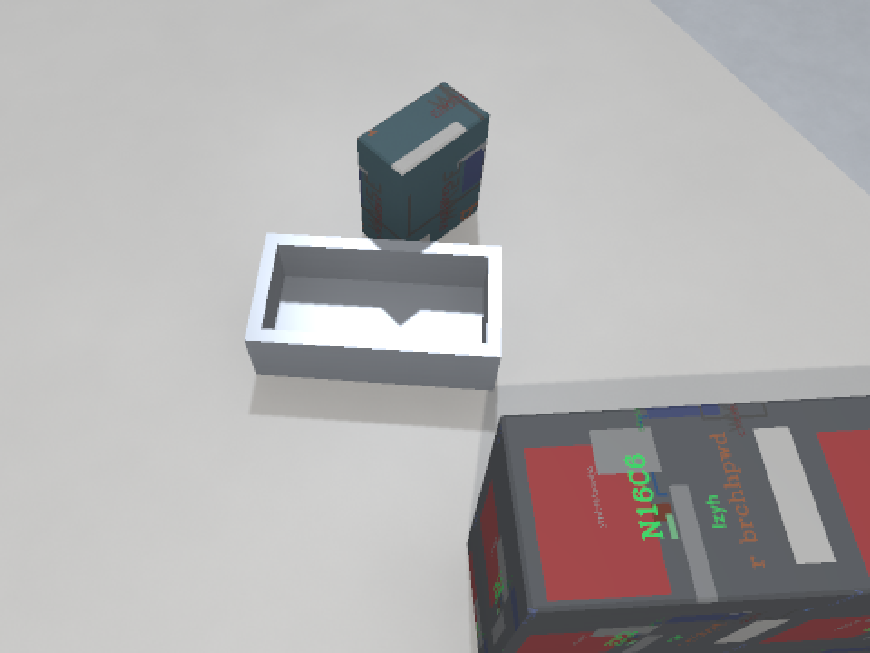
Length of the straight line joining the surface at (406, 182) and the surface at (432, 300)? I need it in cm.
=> 4.8 cm.
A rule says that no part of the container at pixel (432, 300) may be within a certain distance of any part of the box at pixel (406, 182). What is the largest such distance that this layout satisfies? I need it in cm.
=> 0.5 cm.
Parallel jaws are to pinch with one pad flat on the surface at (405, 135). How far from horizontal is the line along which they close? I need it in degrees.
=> 90°.
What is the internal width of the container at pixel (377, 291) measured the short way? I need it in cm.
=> 3.5 cm.
